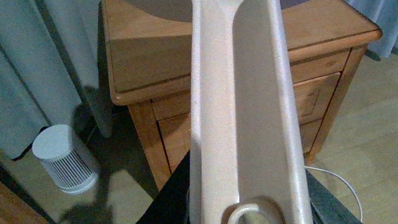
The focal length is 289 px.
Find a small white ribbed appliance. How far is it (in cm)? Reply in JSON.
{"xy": [64, 157], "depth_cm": 73.7}
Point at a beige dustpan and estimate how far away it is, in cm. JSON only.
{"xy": [241, 96], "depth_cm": 9.8}
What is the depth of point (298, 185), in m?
0.065
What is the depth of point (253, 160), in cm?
8.2
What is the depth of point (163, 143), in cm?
55.2
